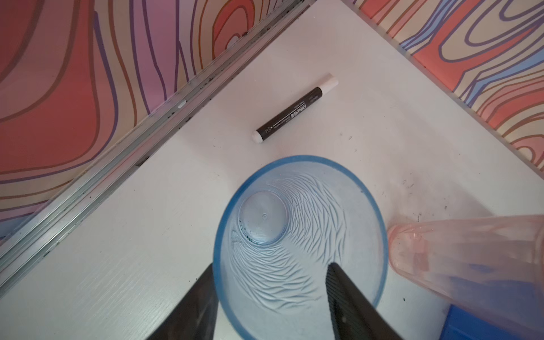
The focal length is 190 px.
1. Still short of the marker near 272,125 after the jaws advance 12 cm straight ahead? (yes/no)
Yes
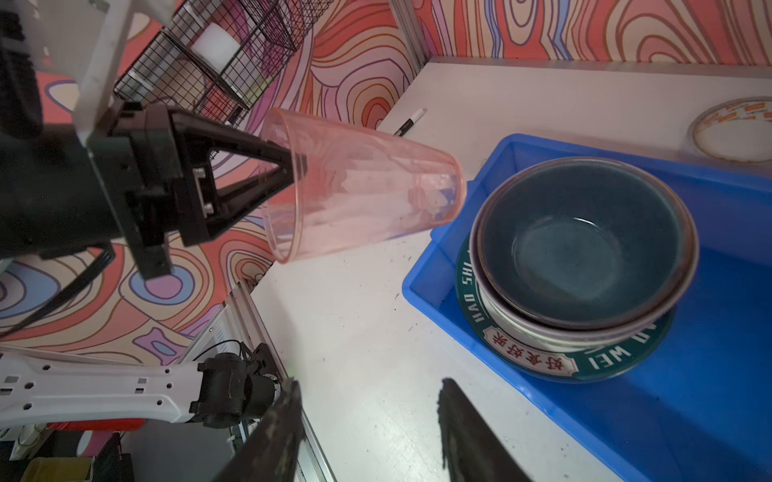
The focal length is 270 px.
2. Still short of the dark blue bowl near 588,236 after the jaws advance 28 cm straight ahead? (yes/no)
No
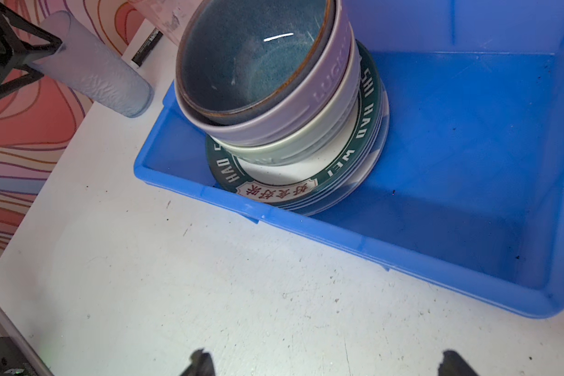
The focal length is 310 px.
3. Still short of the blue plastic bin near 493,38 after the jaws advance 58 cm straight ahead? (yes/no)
No
